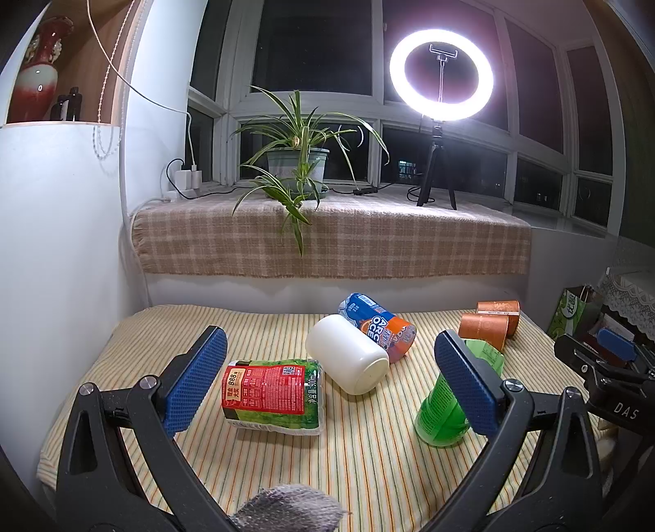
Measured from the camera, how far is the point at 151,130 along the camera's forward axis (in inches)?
17.27

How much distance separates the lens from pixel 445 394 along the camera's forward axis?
19.1cm

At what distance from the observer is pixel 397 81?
478mm

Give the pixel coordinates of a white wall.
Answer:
[62, 266]

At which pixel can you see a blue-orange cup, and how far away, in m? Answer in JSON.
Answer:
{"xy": [381, 325], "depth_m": 0.340}

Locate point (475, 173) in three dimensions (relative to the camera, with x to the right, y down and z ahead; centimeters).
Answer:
(82.2, -47.8, 118.2)

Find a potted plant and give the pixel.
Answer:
(297, 164)

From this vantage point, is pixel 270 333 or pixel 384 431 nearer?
pixel 384 431

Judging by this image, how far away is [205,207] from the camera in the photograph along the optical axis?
0.430m

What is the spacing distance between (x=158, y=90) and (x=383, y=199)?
64.6cm

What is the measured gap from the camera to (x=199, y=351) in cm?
8.1

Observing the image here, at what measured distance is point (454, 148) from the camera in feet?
3.718

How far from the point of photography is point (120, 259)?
0.395 m

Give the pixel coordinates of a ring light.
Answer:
[440,76]

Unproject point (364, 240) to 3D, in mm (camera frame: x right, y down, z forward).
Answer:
(66, -34, 452)

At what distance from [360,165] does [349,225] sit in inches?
32.18

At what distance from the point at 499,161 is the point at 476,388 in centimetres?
157.7

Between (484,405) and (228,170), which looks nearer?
(484,405)

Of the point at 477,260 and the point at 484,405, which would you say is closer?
the point at 484,405

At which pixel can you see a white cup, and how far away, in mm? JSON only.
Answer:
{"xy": [348, 354], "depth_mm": 271}

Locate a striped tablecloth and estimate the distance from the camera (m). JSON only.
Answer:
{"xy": [369, 458], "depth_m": 0.195}

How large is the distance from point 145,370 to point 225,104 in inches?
43.42

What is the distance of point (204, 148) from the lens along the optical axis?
92.2cm
